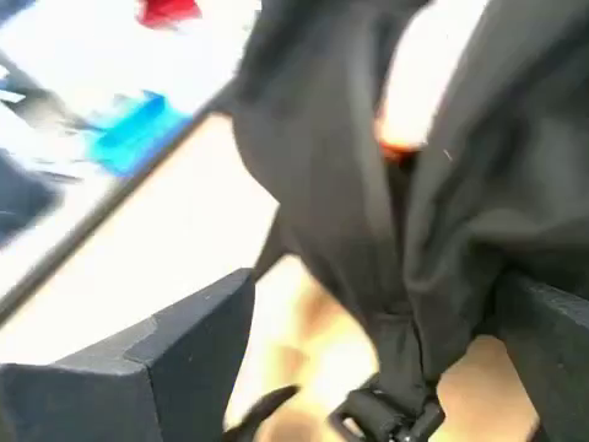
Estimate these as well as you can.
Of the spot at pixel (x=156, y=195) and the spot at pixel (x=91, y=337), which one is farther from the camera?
The spot at pixel (x=156, y=195)
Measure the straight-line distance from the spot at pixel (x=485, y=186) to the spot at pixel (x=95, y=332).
11.1 inches
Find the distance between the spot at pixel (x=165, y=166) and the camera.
16.9 inches
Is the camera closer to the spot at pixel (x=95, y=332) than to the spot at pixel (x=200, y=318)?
No
